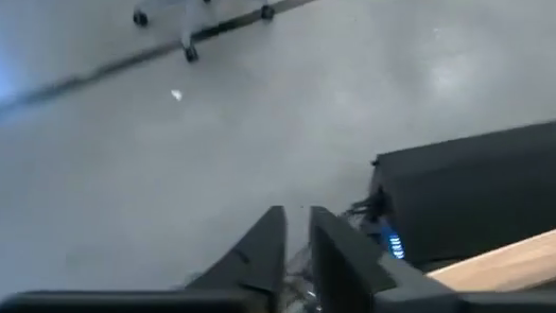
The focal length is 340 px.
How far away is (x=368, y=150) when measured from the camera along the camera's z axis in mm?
1062

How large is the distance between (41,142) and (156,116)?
44.3 centimetres

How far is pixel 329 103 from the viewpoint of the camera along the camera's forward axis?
115.1 cm

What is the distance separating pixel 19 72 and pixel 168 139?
822 mm

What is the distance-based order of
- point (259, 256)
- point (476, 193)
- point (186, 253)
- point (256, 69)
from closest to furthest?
1. point (259, 256)
2. point (476, 193)
3. point (186, 253)
4. point (256, 69)

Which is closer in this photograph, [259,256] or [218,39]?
[259,256]

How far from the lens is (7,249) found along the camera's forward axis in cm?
106.0

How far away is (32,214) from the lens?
1.10m

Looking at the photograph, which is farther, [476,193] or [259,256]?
[476,193]

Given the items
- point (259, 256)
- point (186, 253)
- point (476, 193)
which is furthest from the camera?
point (186, 253)

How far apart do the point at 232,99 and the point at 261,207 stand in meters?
0.41

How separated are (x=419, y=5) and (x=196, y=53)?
33.11 inches

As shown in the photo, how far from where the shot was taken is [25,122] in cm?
128.9

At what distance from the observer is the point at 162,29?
1.41 meters

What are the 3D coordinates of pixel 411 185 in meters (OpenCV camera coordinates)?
(0.227, 0.049, 0.588)

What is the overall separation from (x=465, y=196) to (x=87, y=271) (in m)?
1.02

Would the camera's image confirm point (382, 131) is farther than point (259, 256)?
Yes

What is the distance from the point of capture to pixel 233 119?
3.855 ft

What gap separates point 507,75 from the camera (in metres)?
1.10

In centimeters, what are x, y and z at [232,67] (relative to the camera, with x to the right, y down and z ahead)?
(-16.7, -32.8, 127.2)

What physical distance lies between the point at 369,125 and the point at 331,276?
41.80 inches

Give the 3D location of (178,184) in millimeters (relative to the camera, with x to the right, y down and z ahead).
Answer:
(-319, 89, 1096)

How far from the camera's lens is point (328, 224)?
0.09 meters
